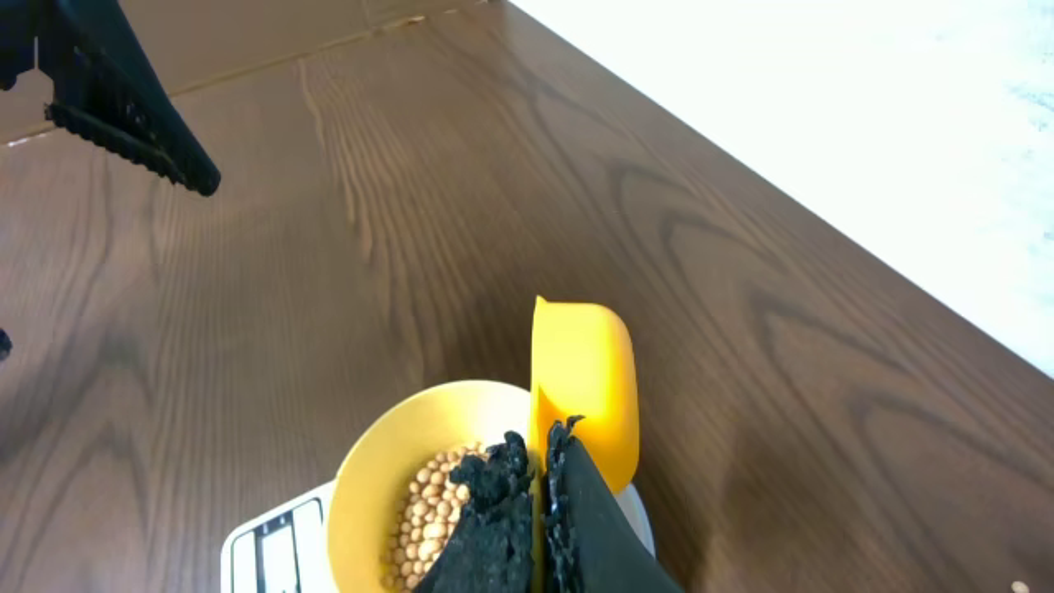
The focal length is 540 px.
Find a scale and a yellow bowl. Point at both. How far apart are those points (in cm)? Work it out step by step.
Scale: pixel (272, 557), depth ≈ 28.9 cm
Yellow bowl: pixel (458, 412), depth ≈ 28.0 cm
Offset in the image plane ≈ 13.1 cm
Depth offset = 28.9 − 28.0 = 0.9 cm
Distance = √(offset in the image plane² + depth offset²) = √(13.1² + 0.9²) = 13.1 cm
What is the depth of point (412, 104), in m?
0.661
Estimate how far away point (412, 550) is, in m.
0.256
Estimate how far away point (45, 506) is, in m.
0.347
